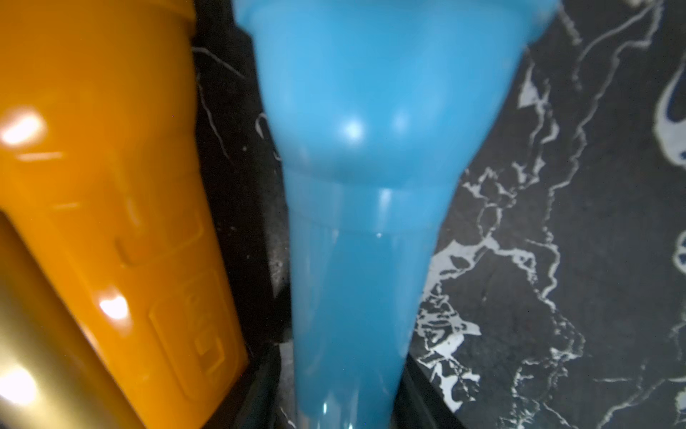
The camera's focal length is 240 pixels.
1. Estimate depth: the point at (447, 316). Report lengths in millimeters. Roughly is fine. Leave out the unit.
96
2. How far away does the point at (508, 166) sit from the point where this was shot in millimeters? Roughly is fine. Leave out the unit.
76
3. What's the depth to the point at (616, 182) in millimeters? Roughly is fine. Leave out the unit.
76
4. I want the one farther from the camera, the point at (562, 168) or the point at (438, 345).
point at (438, 345)
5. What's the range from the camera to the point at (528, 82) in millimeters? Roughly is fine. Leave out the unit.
68
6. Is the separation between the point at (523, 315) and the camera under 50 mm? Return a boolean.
False
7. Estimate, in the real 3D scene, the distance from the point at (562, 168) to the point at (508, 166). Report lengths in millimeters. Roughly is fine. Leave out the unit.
17
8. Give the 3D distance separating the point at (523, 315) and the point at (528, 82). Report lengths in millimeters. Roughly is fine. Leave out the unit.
79
